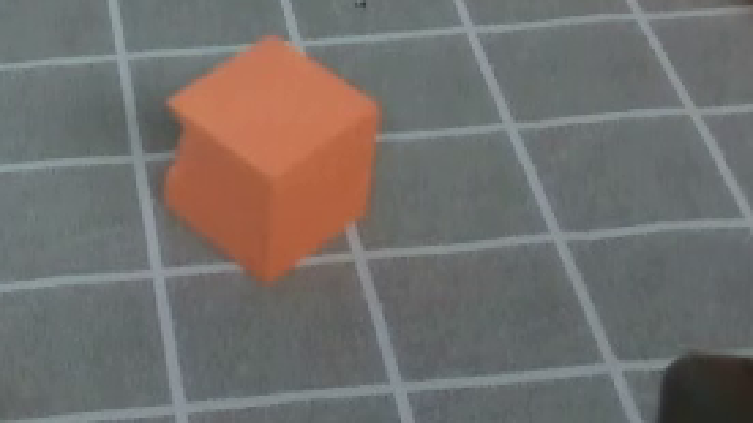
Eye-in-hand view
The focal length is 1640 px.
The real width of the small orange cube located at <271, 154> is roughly 5.5 cm.
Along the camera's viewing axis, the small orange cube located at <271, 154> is 38.0 cm out.
